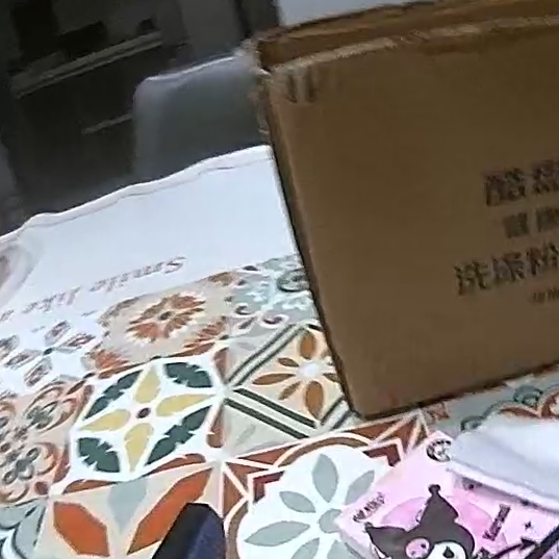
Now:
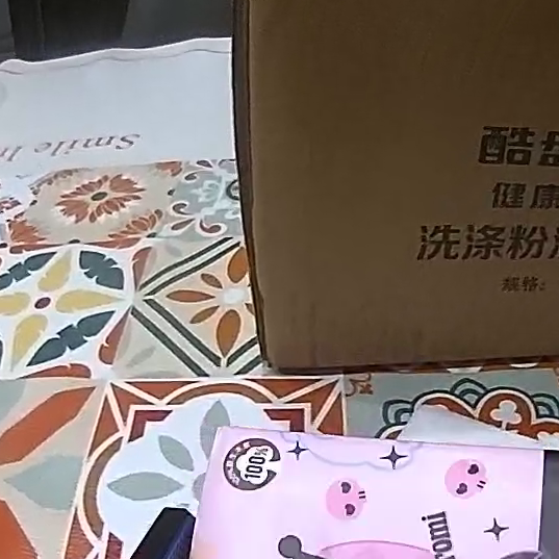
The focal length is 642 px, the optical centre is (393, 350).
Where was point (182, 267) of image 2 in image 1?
[259, 357]
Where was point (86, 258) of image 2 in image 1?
[171, 369]
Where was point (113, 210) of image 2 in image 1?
[182, 325]
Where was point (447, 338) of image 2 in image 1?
[498, 357]
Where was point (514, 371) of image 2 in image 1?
out of view
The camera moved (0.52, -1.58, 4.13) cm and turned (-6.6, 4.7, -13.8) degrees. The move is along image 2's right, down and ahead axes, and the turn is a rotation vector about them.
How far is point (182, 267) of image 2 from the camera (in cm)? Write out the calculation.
Match in image 1: (259, 357)
Lens distortion: too large to triangulate
Depth ≈ 28.1 cm
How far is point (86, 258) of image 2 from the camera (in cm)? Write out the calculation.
Match in image 1: (171, 369)
Lens distortion: too large to triangulate
Depth ≈ 28.4 cm
